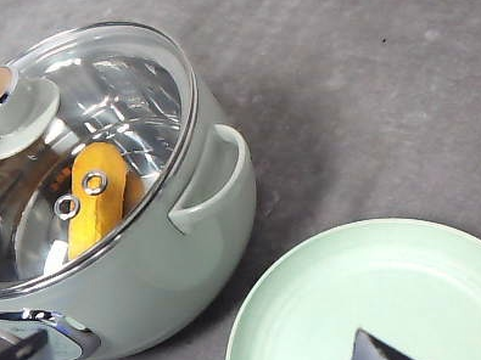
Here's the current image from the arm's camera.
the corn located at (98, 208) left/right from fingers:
left by 7.9 centimeters
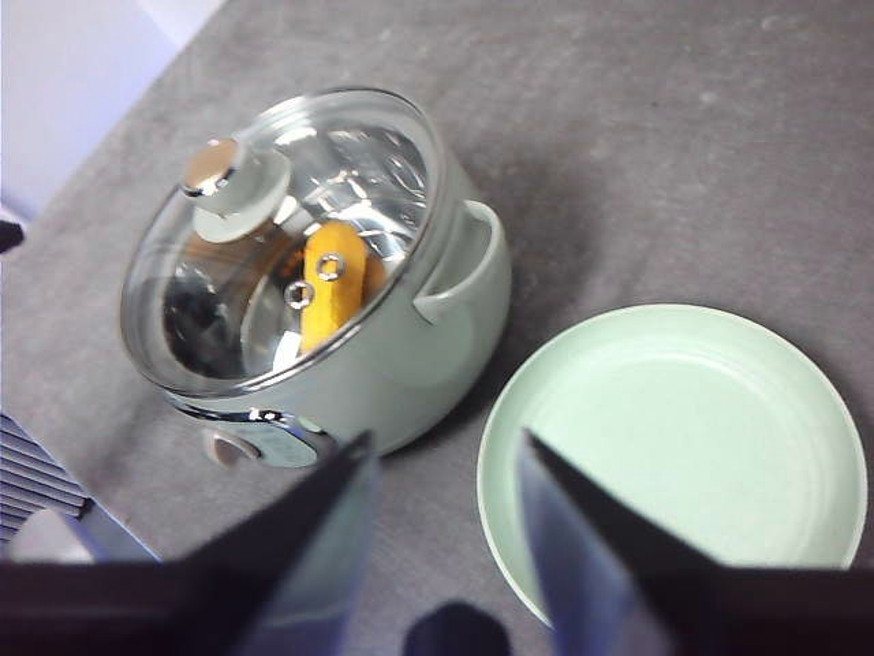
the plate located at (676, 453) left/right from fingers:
right by 13.3 centimeters
